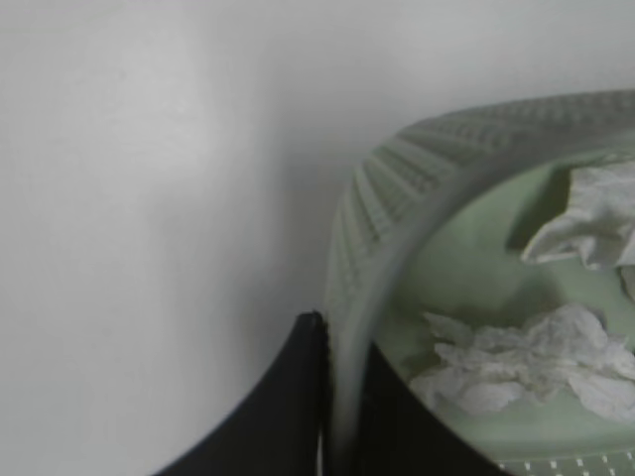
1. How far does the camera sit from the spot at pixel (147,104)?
The distance from the camera to the spot at pixel (147,104) comes out to 20.8cm.
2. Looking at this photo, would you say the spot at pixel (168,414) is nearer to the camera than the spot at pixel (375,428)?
nope
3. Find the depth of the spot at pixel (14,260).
The spot at pixel (14,260) lies at roughly 21.5cm from the camera.
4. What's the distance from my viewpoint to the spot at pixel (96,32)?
Measured from the camera, the spot at pixel (96,32) is 19.9cm away.
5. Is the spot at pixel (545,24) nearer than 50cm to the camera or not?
yep
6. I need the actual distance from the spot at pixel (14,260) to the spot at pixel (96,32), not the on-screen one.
The spot at pixel (14,260) and the spot at pixel (96,32) sit about 10.4cm from each other.
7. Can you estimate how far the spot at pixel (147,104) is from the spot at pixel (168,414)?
Going straight from the spot at pixel (168,414) to the spot at pixel (147,104) covers 15.0cm.
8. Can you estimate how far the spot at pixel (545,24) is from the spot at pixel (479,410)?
distance from the spot at pixel (479,410) to the spot at pixel (545,24) is roughly 17.3cm
